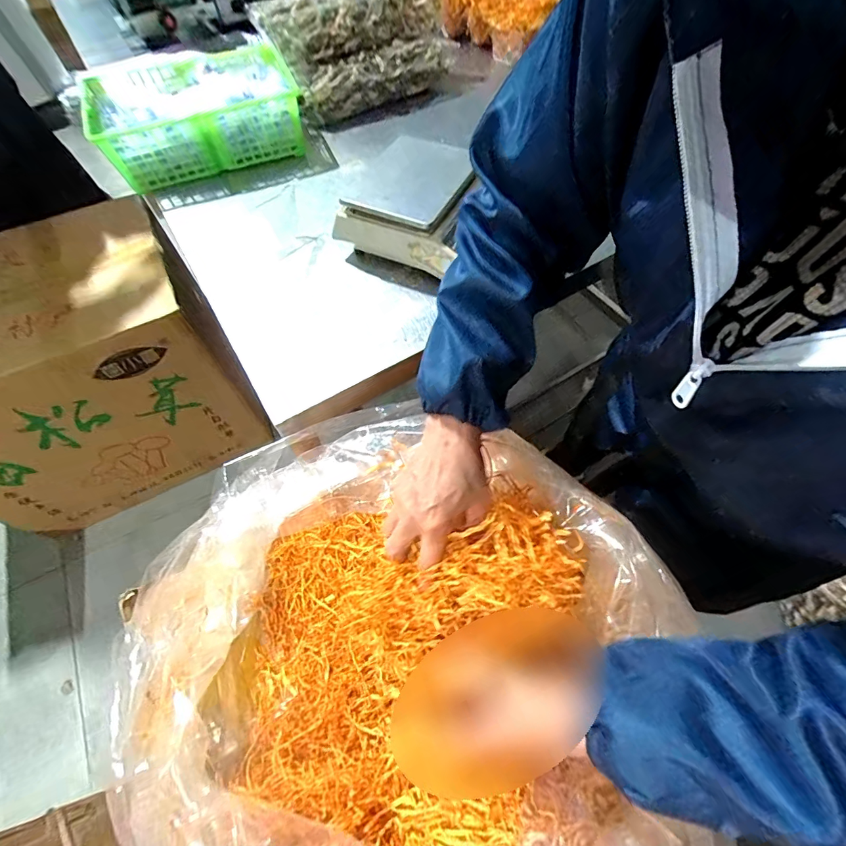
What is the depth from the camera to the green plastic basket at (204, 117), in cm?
77.3
